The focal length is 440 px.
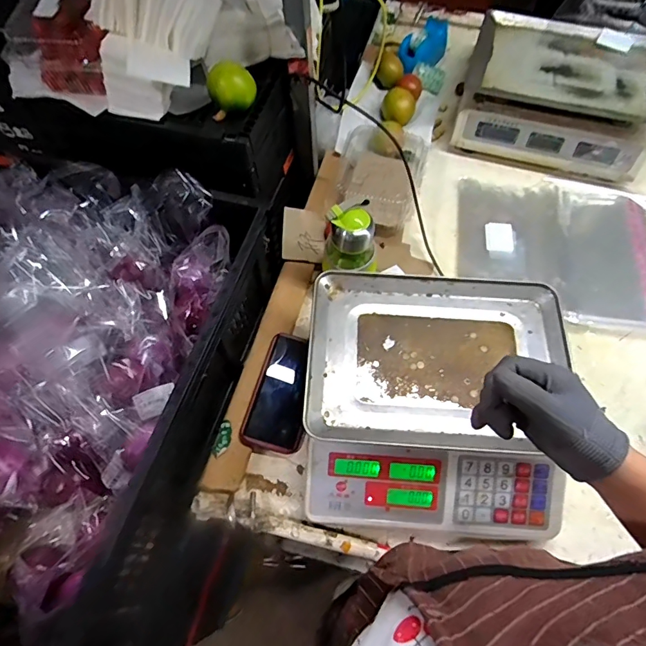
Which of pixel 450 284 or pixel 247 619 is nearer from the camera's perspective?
pixel 450 284

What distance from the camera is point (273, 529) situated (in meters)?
0.525

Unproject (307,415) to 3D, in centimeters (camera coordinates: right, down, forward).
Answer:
(-1.8, 10.9, 50.3)

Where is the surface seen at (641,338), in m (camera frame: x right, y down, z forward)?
(0.496, 0.026, 0.678)

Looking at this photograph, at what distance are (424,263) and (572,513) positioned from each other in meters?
0.436

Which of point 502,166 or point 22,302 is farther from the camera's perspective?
point 502,166

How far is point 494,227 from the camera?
2.579ft

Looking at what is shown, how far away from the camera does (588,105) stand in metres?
0.782

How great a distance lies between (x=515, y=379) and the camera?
334 millimetres

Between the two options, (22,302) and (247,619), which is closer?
(22,302)

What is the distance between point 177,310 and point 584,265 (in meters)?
0.672

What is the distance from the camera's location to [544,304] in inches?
23.14

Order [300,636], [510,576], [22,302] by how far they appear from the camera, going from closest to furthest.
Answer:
1. [510,576]
2. [22,302]
3. [300,636]

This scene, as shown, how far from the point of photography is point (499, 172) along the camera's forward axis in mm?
867

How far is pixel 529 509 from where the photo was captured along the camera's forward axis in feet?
1.683

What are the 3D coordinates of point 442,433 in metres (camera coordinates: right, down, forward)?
(0.140, 0.131, 0.504)

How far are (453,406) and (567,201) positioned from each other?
537 mm

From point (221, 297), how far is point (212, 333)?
5.1 cm

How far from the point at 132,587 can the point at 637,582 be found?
19.99 inches

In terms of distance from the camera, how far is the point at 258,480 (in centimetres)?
57.2

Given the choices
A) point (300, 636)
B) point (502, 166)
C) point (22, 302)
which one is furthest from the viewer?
point (300, 636)

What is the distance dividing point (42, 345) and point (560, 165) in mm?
907

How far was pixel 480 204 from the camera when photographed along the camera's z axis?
830 millimetres
